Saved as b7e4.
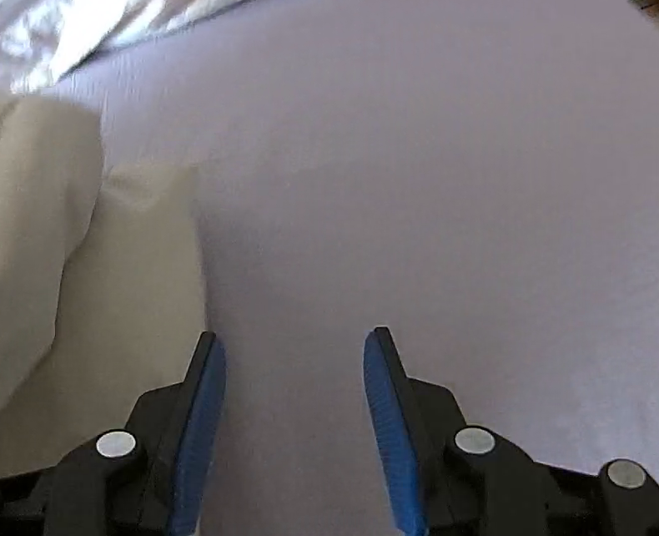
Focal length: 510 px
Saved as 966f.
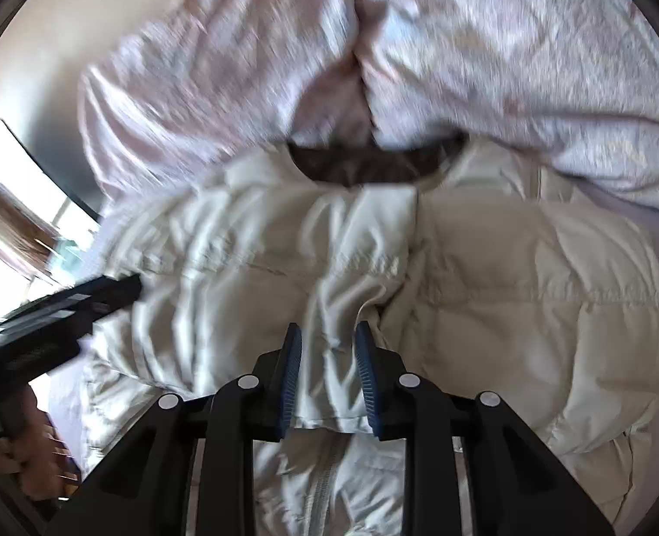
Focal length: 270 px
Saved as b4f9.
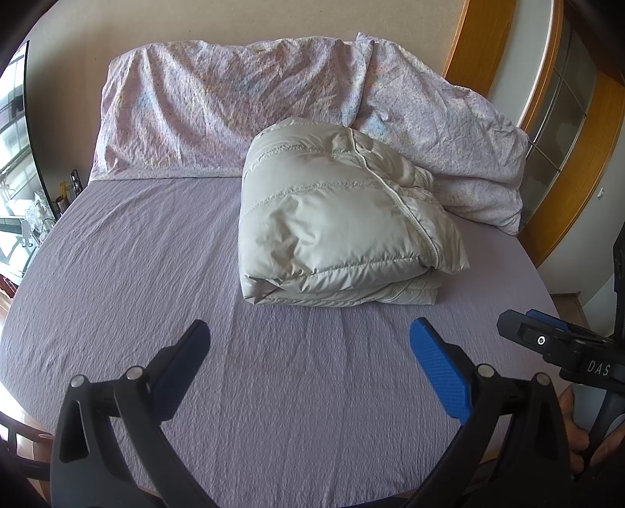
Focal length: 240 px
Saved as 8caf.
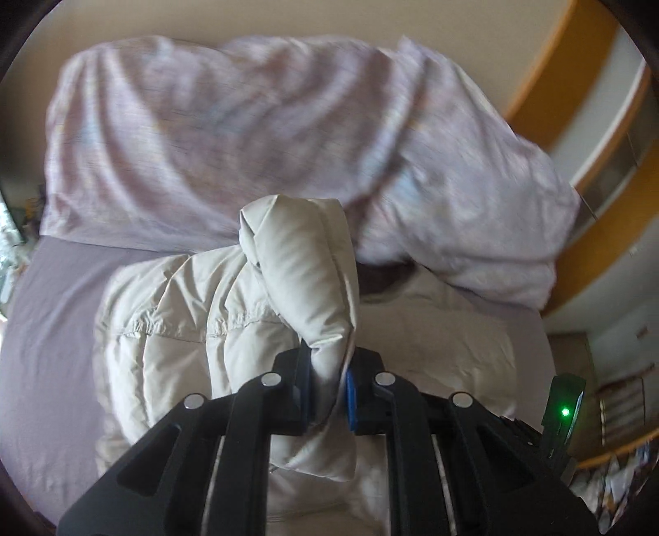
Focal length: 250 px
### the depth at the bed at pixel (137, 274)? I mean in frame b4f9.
24.4 centimeters

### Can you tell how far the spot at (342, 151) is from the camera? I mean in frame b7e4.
25.4 centimeters

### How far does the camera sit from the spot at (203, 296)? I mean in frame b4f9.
24.9 centimeters

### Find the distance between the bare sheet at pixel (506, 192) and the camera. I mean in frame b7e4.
22.1 centimeters

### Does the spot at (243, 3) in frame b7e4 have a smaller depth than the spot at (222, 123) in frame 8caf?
no

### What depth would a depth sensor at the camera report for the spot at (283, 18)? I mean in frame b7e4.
31.8 centimeters

